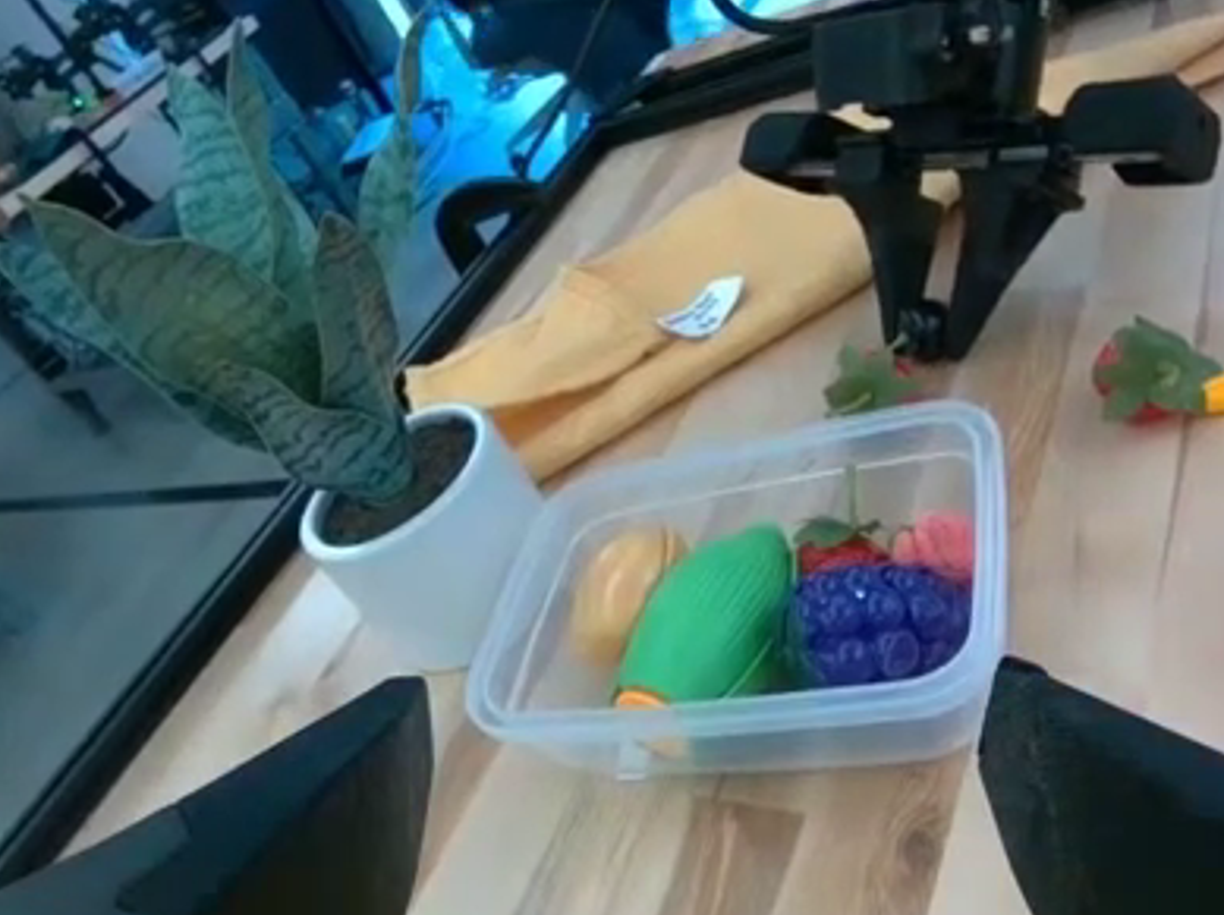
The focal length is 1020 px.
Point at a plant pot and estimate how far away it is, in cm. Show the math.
Position in the image: (423, 573)
Opposite edges: (359, 606), (524, 469)
Span in pixels = √((524 - 359)² + (606 - 469)²) = 214 px
True span ≈ 8.8 cm
Depth = focal length · true span / span in pixels = 1020 · 8.8 / 214 = 41.9 cm
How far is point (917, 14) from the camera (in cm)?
35.1
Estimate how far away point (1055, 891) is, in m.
0.090
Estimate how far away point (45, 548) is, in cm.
329.2
